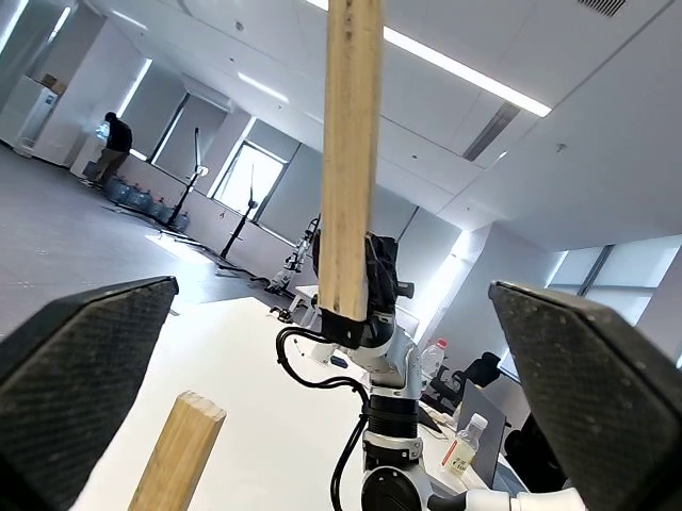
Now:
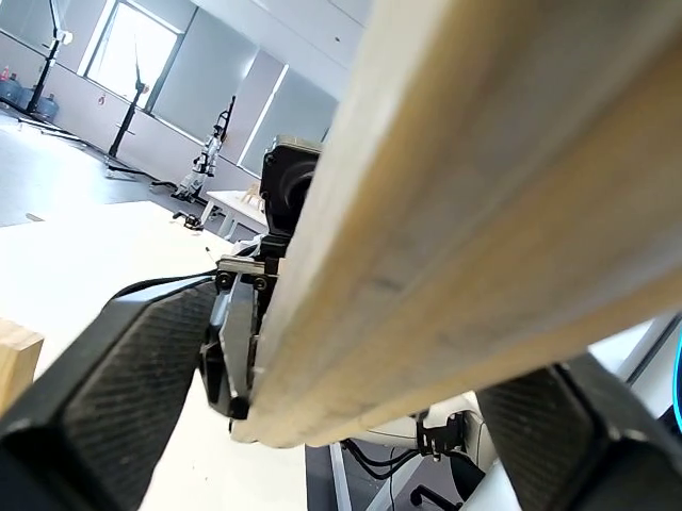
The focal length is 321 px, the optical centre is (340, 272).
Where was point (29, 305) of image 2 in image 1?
[164, 385]
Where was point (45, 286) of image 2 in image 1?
[176, 370]
